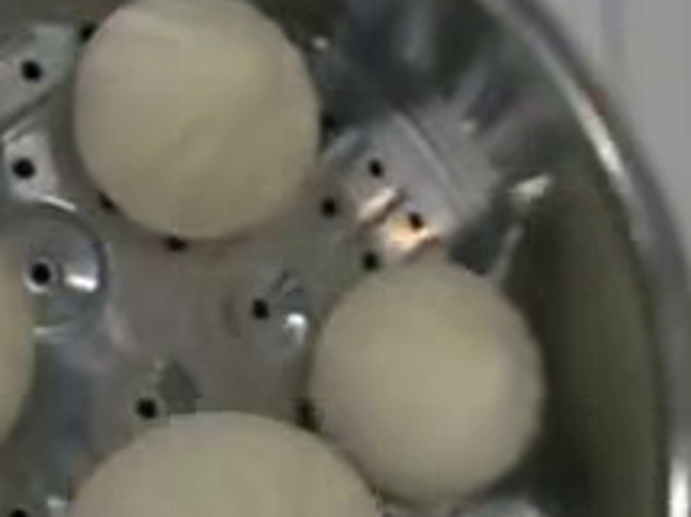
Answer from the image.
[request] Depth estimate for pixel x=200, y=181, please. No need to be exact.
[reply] 31 cm
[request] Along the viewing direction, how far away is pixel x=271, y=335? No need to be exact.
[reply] 34 cm
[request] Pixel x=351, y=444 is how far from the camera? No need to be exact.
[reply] 34 cm
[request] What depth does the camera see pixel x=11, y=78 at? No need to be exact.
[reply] 32 cm
